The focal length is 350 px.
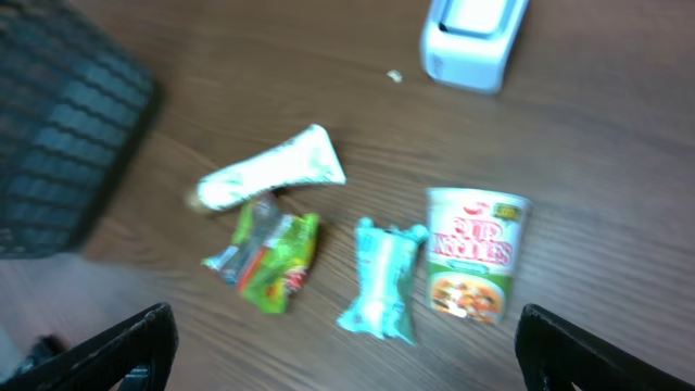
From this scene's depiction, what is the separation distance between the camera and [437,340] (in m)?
0.357

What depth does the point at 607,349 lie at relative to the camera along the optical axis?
6.7cm

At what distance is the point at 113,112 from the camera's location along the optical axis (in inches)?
21.23

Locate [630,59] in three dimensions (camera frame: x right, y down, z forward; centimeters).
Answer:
(30.0, -14.1, 36.6)

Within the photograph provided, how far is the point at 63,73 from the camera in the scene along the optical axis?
1.524 feet

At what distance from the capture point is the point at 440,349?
1.161 feet

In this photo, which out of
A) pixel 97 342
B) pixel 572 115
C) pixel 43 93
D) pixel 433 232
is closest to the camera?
pixel 97 342

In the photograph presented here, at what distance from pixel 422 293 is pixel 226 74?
461 mm

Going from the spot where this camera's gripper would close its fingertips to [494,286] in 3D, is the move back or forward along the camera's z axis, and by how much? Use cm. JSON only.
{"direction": "forward", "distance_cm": 19.6}

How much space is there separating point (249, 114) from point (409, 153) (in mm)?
261

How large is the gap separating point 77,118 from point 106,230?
18.7cm

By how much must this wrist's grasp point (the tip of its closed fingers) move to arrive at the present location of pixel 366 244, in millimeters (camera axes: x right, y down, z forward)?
(24, 19, 282)

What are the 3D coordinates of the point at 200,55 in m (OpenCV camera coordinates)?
(-0.255, -0.244, 0.619)

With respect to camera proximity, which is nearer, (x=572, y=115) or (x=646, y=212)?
(x=646, y=212)

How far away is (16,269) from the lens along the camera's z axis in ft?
2.098

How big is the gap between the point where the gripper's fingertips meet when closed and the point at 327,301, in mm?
329

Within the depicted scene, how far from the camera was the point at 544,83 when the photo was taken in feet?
1.280

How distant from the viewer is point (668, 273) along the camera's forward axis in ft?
1.004

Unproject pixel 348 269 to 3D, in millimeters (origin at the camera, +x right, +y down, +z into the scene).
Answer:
(4, 88, 412)

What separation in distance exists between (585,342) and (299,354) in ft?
1.255

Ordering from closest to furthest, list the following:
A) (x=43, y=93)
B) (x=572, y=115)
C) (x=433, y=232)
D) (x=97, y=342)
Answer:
(x=97, y=342) < (x=433, y=232) < (x=572, y=115) < (x=43, y=93)

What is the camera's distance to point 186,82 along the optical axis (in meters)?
0.614

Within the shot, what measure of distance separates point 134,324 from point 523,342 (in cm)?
9.5

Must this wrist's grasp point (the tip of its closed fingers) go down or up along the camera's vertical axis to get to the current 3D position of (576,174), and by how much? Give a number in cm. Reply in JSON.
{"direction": "up", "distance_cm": 5.5}

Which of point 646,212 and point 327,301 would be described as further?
point 327,301

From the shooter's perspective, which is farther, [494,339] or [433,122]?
[433,122]

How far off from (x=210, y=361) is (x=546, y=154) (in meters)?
0.466
